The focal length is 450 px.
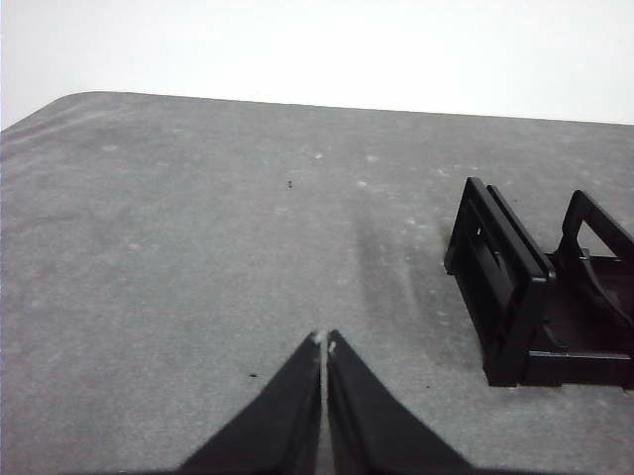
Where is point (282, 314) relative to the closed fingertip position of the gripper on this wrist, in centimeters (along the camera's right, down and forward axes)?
(-2.9, 2.2, 18.2)

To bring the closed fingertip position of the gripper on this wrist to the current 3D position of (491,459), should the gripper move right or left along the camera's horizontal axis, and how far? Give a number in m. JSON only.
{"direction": "right", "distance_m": 0.083}

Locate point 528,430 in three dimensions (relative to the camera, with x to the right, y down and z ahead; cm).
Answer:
(10.9, 10.3, 24.2)

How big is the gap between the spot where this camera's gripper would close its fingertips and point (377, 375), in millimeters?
155

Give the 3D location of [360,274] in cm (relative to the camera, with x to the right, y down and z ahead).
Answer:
(2.8, 2.8, 34.8)

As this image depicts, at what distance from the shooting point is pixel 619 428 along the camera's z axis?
0.246 meters

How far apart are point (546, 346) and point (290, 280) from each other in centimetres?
17.3

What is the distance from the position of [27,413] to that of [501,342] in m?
0.256

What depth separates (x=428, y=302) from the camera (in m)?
0.326

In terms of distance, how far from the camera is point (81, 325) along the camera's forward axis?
28.5cm

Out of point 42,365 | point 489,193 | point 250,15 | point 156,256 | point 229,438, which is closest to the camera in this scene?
point 229,438

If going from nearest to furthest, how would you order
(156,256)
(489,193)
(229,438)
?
(229,438)
(489,193)
(156,256)

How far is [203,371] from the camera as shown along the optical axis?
26.1cm

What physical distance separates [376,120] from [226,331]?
0.467 metres

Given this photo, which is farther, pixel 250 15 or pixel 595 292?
pixel 250 15

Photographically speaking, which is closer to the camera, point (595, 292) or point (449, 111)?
point (595, 292)

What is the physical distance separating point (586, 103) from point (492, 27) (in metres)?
0.197

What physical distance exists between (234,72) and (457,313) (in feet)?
1.704

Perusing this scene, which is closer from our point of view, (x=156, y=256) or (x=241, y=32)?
(x=156, y=256)

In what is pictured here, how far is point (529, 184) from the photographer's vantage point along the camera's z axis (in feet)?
1.672

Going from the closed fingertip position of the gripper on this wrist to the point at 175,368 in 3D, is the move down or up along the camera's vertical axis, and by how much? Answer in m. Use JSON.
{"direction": "down", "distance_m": 0.046}

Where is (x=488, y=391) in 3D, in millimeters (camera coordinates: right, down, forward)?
(95, 89, 262)

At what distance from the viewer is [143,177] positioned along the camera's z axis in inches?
18.24

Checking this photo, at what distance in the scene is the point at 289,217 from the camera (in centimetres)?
41.5

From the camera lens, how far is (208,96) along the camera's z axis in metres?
0.694

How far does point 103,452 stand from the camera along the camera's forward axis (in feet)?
0.712

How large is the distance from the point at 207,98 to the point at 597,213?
0.576 meters
